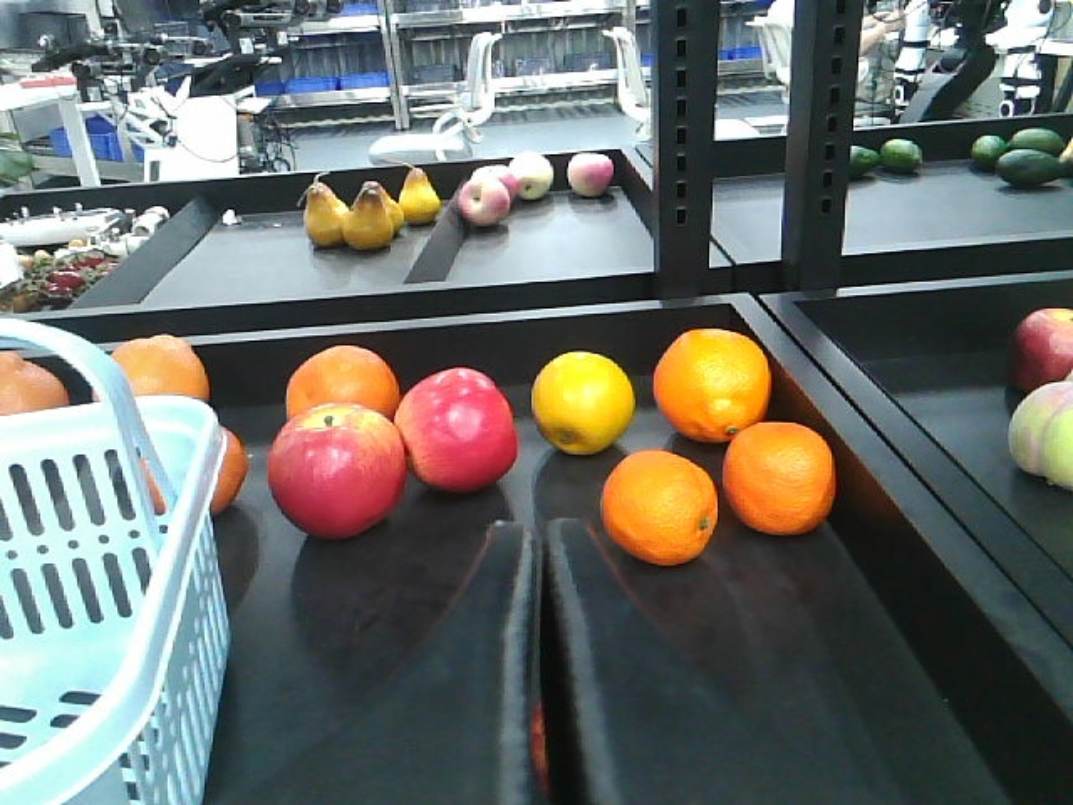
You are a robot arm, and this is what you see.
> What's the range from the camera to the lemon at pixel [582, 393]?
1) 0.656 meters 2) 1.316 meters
1) 0.656 meters
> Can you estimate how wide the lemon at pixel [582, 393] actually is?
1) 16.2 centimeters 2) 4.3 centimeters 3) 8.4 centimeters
3) 8.4 centimeters
